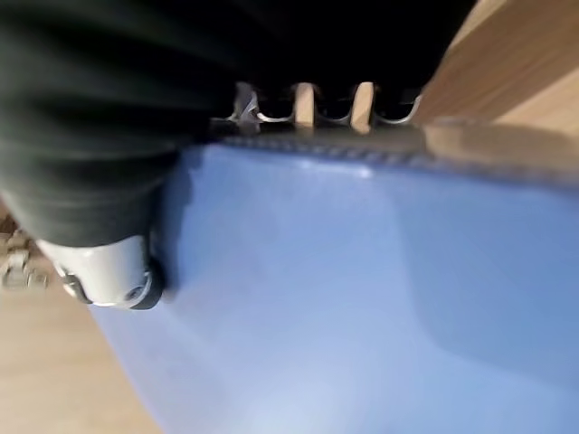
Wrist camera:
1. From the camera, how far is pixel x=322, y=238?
Estimated at 0.080 metres.
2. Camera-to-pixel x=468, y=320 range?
Somewhere near 0.067 metres.
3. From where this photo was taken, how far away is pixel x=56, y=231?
Roughly 0.102 metres.
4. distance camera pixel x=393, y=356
Its depth is about 0.083 metres.
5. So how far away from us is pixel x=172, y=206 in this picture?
Estimated at 0.120 metres.
